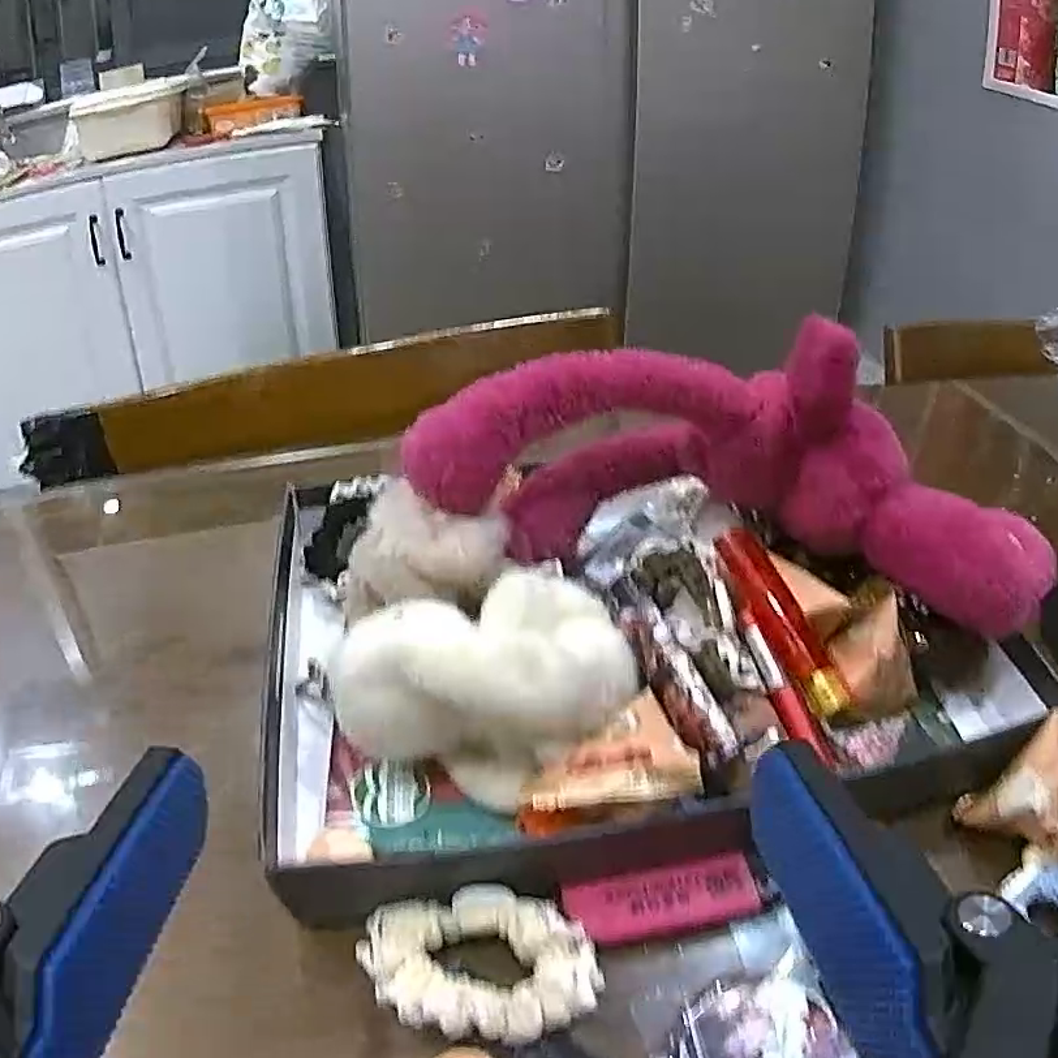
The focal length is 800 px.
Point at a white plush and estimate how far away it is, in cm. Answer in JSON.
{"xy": [477, 666], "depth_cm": 24.5}
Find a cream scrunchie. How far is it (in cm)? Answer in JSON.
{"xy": [484, 966], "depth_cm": 23.7}
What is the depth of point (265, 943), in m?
0.243
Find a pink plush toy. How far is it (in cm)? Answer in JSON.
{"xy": [842, 471], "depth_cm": 28.8}
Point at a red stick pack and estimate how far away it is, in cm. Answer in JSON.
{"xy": [777, 627], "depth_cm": 28.4}
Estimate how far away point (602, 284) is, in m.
1.295
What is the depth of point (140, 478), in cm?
48.2
